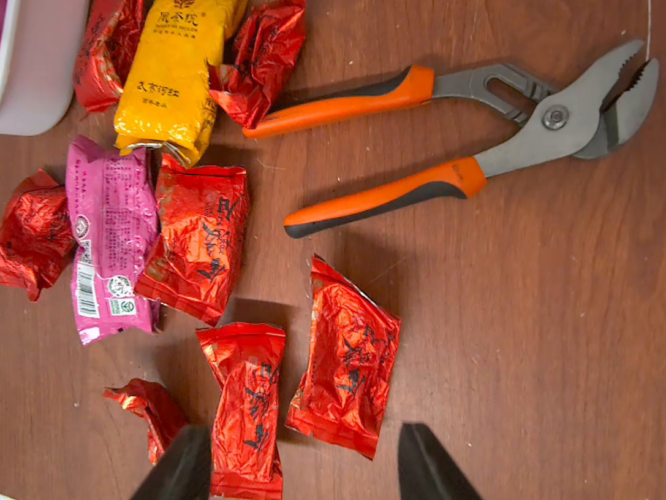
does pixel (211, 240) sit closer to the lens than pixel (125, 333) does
Yes.

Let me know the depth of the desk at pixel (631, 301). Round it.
Around 0.21 m.

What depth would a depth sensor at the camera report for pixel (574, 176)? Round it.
Looks like 0.21 m.

